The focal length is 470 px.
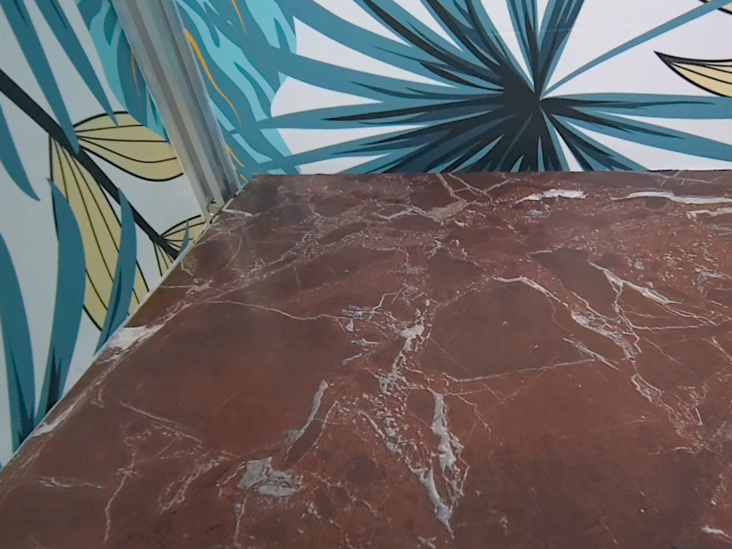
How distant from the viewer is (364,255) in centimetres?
35.3

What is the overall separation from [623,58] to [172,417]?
400 mm

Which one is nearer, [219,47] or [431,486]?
[431,486]

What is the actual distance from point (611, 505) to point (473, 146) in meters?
0.324

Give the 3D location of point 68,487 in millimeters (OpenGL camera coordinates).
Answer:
(-141, -97, -248)

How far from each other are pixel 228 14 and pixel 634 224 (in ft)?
1.197

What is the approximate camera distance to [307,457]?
0.232 meters

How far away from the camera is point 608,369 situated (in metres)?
0.235

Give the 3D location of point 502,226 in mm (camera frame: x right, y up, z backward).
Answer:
(106, 34, -352)

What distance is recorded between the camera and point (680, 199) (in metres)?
0.337

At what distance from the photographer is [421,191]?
16.23 inches

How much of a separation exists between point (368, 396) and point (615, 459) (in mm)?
125

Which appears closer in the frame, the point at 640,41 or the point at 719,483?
the point at 719,483

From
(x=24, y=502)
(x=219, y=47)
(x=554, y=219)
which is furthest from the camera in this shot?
(x=219, y=47)

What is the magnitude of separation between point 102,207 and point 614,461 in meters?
0.398

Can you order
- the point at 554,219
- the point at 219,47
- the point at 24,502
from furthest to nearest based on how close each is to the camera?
the point at 219,47 → the point at 554,219 → the point at 24,502

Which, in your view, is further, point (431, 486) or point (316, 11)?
point (316, 11)

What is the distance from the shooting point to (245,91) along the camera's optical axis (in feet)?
1.527

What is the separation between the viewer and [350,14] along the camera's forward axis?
15.85 inches

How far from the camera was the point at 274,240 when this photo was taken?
389 mm

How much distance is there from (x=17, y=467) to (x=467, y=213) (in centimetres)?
31.0

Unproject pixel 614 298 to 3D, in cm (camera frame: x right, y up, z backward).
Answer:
(15.4, -1.4, -27.2)

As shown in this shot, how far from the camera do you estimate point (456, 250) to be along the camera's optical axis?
0.339 metres
